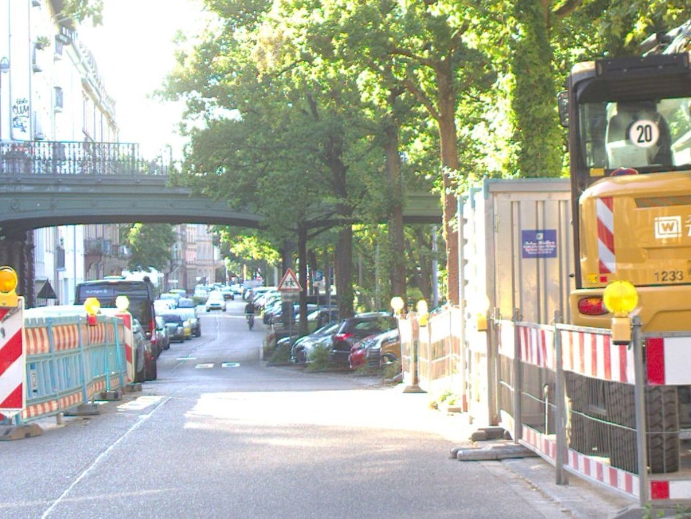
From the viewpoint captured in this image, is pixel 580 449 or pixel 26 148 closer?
pixel 580 449

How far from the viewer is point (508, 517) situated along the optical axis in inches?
514

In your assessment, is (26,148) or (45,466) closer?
(45,466)

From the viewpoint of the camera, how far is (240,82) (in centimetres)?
6007

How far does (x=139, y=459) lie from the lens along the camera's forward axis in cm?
1782

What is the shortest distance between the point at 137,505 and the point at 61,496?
0.85m

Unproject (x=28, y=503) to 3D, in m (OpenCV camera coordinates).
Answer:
(-1.95, 1.49, 14.28)

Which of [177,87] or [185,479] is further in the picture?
[177,87]

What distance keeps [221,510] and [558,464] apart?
3700 mm

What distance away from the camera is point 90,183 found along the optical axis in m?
79.6

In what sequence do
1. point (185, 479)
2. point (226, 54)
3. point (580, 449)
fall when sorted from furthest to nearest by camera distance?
point (226, 54)
point (185, 479)
point (580, 449)

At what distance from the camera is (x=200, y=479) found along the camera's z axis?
15.9m

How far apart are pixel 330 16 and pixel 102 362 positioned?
38.1 ft

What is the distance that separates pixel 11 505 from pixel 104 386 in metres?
11.5

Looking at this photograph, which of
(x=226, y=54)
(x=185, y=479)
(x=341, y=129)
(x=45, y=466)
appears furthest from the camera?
(x=341, y=129)

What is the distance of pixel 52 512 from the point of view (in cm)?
1371

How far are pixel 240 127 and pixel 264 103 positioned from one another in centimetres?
624

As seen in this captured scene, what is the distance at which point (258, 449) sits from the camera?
18.9 metres

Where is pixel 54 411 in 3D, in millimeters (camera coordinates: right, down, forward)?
(-2763, 1432, 22059)

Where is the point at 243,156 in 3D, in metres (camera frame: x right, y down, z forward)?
(-2.93, -2.90, 66.62)

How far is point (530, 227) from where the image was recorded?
68.5 feet

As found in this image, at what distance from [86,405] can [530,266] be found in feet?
18.2

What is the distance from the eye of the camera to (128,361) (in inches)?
1184
